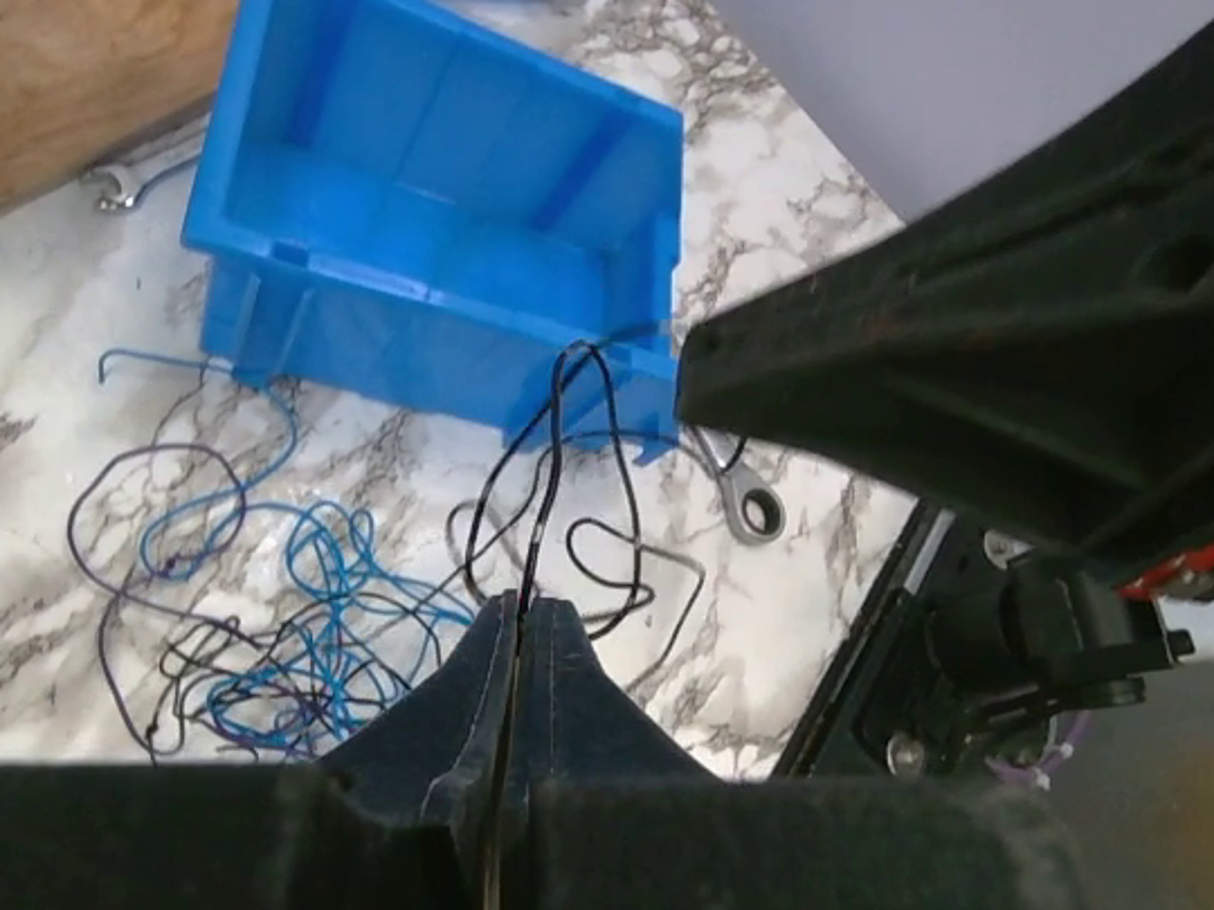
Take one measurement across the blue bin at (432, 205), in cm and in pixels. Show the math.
True size ≈ 17.3 cm
Edges: (414, 408), (484, 30)
Size in pixels = √((484 - 414)² + (408 - 30)²) = 384 px
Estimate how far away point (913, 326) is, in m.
0.14
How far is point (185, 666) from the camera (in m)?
0.36
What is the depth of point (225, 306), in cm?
35.4
